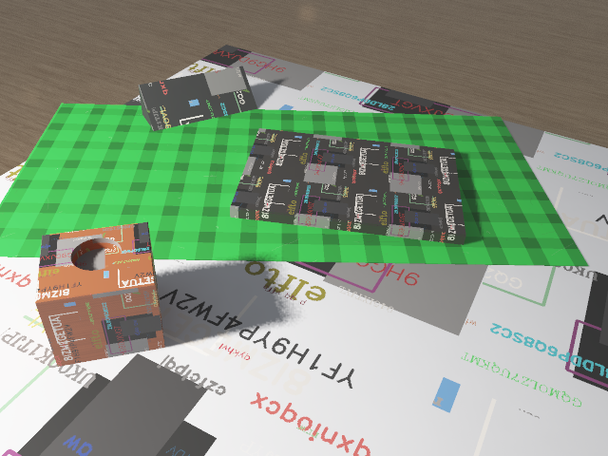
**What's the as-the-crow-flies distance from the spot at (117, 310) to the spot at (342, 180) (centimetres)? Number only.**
26.7

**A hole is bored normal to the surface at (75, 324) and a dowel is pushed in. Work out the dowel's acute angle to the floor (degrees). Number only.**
0

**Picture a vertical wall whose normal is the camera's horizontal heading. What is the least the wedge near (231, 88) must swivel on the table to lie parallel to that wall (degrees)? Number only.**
29

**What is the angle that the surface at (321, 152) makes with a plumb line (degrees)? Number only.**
90

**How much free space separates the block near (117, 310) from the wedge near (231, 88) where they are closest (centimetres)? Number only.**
24.0

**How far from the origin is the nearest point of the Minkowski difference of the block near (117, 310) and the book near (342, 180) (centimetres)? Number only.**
10.1

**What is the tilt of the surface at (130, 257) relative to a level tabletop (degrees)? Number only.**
0

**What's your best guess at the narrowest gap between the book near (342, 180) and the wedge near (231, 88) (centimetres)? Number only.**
5.9

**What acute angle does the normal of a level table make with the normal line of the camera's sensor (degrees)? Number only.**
50

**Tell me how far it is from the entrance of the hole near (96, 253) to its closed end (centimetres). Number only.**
1.0

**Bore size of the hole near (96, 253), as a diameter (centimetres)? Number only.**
3.3

